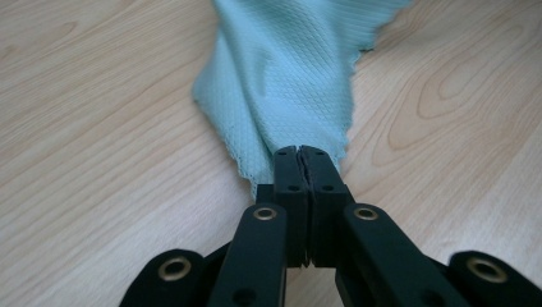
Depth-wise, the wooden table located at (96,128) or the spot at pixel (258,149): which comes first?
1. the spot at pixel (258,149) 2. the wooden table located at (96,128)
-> 1.
